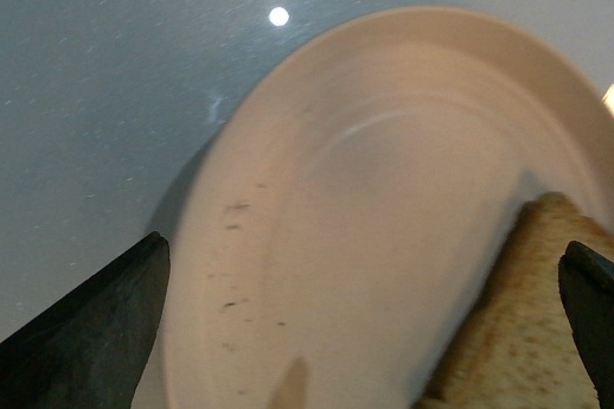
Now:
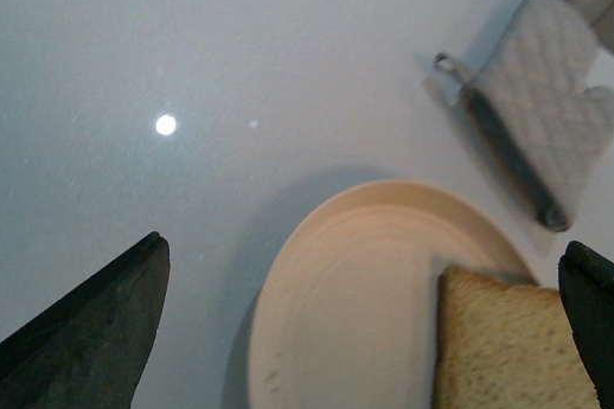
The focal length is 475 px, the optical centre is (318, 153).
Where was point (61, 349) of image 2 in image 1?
on the gripper
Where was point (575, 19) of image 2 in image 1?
out of view
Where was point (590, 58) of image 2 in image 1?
out of view
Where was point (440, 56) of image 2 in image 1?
out of view
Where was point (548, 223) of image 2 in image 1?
out of view
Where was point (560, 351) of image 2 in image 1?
out of view
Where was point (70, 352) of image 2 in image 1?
on the gripper
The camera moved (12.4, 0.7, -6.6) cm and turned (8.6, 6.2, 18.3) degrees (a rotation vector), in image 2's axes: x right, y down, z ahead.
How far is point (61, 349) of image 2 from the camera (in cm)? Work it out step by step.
In image 1: it moves with the camera, so can't triangulate
Depth by eye: about 6.7 cm
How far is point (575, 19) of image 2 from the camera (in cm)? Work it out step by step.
In image 1: out of view, so can't triangulate
Depth by eye: about 51.6 cm
